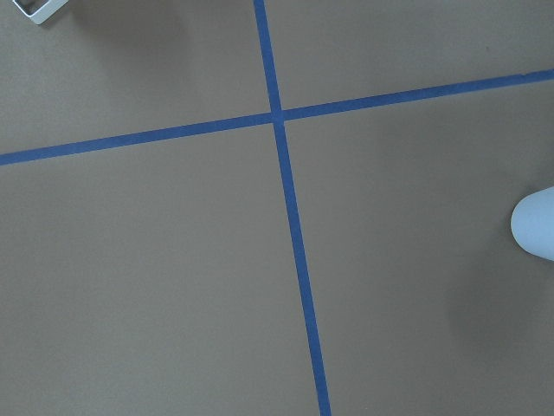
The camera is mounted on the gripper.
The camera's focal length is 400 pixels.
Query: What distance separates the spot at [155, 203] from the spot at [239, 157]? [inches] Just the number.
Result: 3.4
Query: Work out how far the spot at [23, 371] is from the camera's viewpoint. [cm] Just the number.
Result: 36.3
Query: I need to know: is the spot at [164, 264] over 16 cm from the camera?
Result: Yep.
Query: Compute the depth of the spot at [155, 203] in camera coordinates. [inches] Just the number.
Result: 14.5
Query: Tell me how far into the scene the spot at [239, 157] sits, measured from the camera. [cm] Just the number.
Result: 36.9
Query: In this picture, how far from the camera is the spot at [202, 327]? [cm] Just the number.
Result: 36.5
